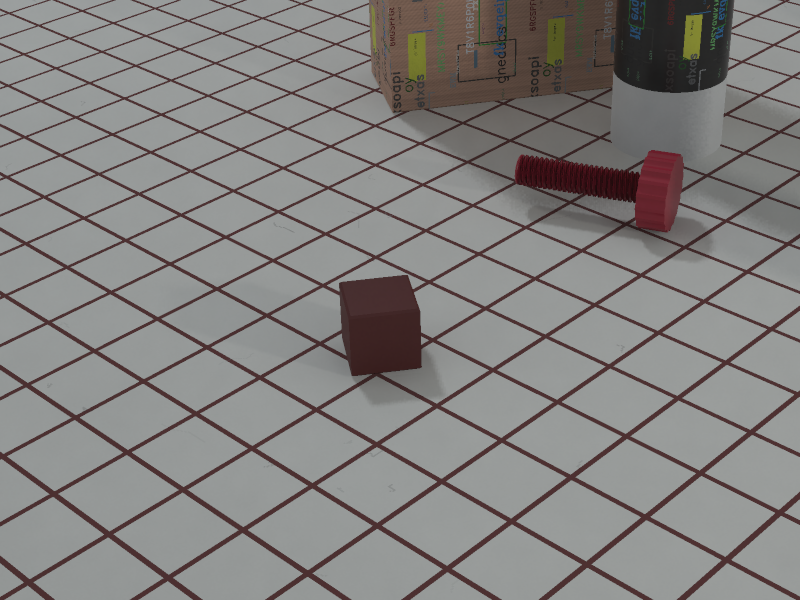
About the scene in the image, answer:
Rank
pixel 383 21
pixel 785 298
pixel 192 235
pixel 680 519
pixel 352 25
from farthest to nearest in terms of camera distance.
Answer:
pixel 352 25, pixel 383 21, pixel 192 235, pixel 785 298, pixel 680 519

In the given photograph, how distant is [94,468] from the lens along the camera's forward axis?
0.59m

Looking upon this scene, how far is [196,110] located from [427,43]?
0.461ft

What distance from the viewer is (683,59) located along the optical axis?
0.77 metres

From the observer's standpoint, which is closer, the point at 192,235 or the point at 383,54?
the point at 192,235

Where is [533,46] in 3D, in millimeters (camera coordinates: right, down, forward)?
(76, -145, 859)

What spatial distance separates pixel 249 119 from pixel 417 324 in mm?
275

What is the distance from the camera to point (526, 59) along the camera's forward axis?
862 millimetres

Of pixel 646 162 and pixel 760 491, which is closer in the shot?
pixel 760 491

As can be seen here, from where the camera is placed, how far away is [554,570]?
53.1 cm

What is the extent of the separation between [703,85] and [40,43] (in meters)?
0.43

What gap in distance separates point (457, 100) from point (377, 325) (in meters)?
0.28

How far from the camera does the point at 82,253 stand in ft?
2.41

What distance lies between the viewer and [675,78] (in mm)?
774

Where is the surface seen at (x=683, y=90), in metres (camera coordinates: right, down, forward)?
(0.146, -0.108, 0.777)

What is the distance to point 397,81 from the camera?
852 millimetres

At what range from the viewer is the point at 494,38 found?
0.85m

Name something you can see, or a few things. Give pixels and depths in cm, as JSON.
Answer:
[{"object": "bolt", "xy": [640, 189], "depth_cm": 71.6}]
